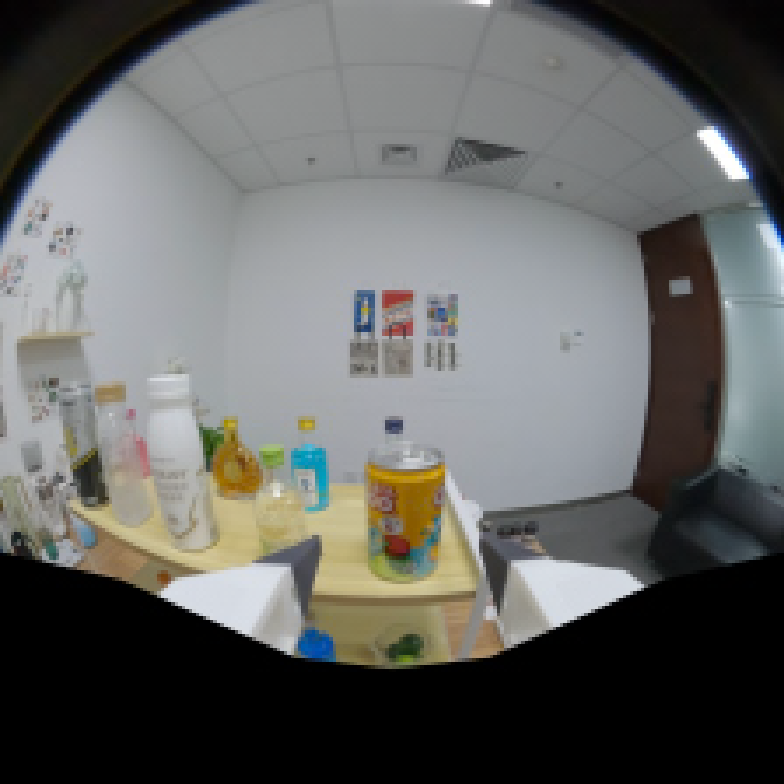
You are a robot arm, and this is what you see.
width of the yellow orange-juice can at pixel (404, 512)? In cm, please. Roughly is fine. 5 cm
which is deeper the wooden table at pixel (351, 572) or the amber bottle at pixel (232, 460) the amber bottle
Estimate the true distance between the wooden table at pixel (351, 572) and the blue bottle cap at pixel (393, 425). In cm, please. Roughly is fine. 15 cm
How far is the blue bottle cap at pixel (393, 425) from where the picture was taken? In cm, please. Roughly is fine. 30 cm
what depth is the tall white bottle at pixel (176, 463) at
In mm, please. 186 mm
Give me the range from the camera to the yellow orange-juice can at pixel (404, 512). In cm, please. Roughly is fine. 18 cm
